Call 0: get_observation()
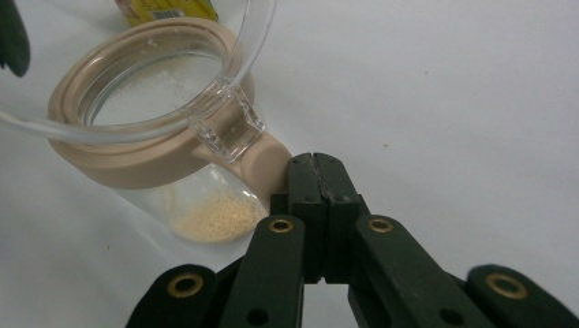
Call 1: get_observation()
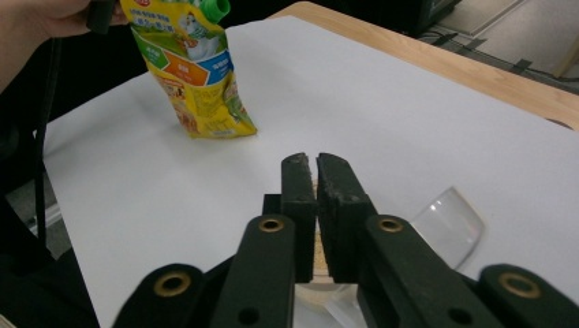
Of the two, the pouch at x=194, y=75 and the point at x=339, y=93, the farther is the point at x=339, y=93.
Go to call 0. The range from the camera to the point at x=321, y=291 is 0.152 m.
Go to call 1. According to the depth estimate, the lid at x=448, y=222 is 0.287 m from the camera.
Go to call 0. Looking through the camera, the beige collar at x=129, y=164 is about 0.095 m away.
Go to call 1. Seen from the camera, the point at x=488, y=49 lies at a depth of 1.490 m.
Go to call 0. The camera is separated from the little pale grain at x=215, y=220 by 0.180 m.
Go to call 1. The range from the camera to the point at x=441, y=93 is 0.398 m.
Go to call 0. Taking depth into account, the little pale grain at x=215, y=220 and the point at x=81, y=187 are 0.109 m apart.
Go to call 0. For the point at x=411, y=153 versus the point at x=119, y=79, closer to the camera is the point at x=119, y=79.
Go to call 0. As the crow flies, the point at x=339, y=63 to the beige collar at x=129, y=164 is 0.186 m.
